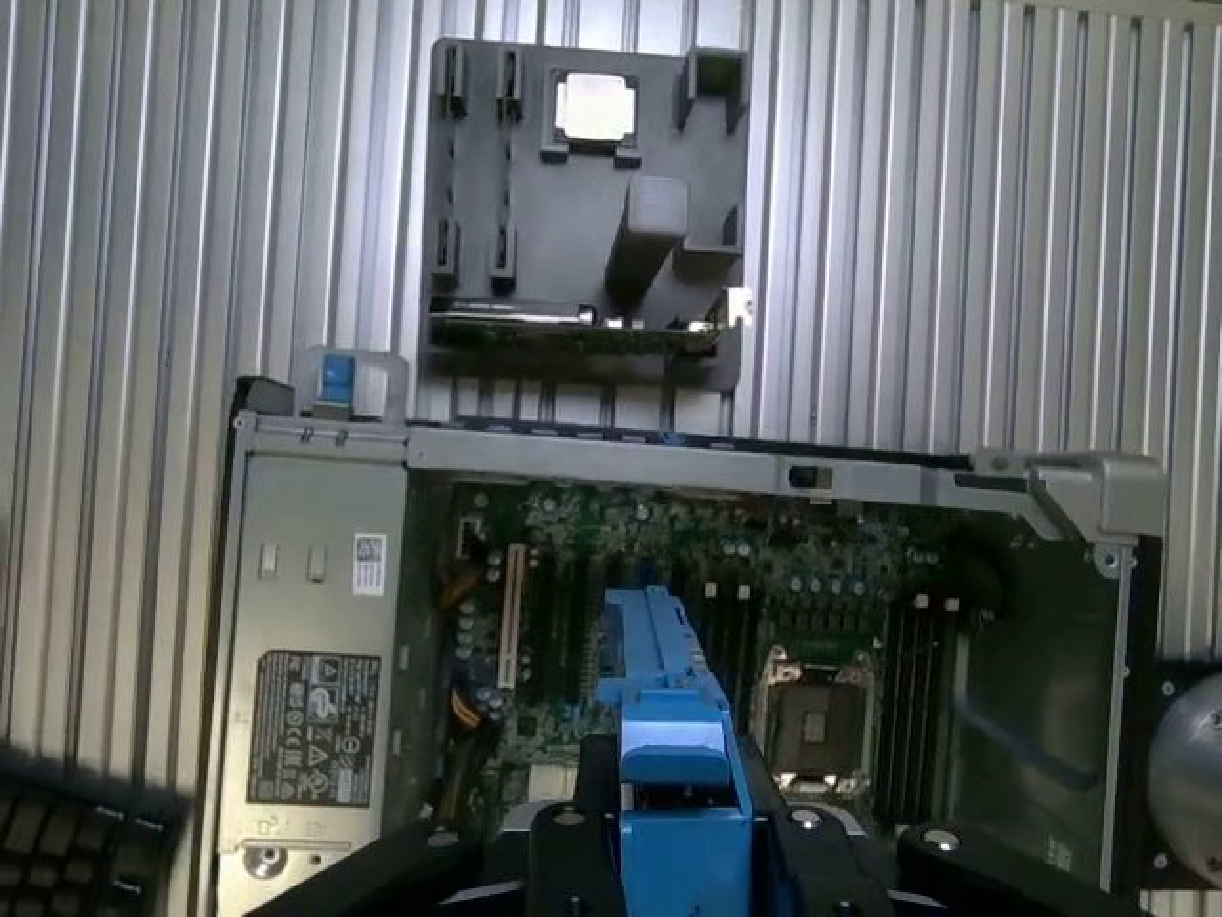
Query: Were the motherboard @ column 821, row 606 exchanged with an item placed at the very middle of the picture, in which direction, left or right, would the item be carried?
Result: Right.
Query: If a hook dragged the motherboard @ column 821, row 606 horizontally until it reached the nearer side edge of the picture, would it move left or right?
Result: Right.
